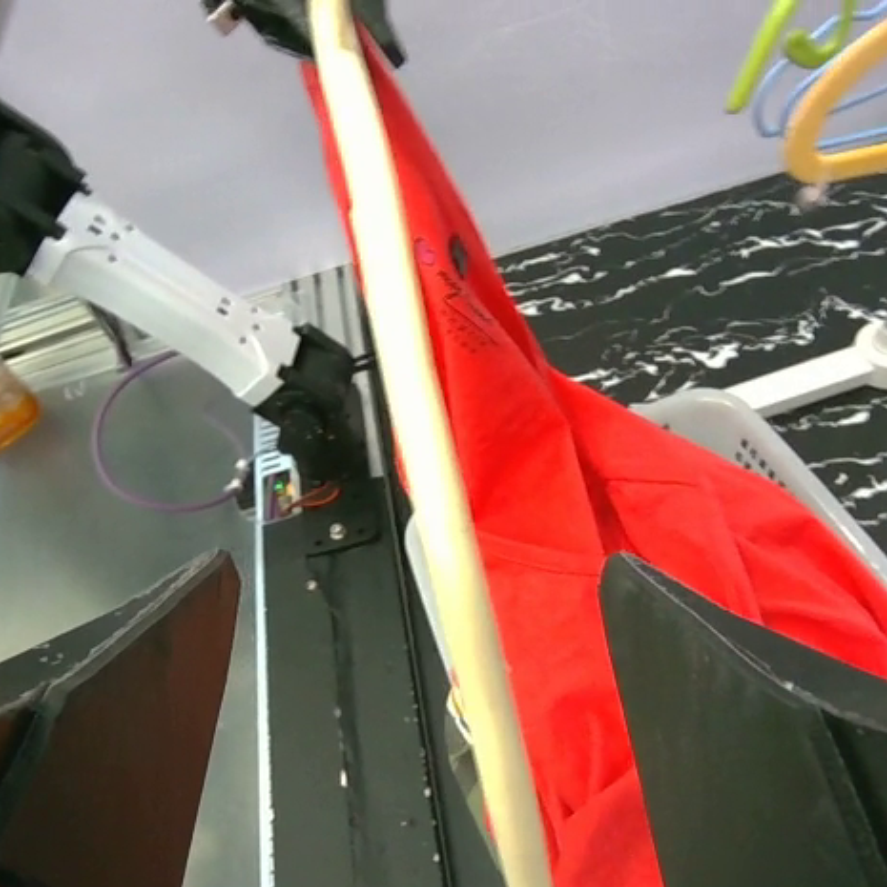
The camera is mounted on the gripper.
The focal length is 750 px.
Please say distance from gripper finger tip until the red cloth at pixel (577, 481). 228 mm
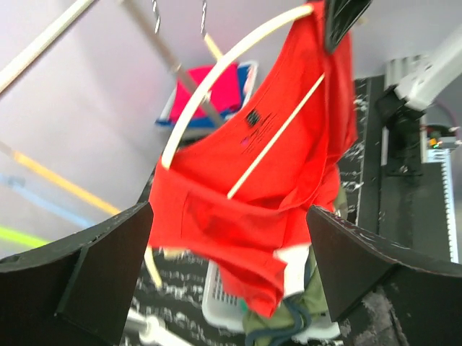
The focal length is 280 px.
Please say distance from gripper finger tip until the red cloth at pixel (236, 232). 208 mm
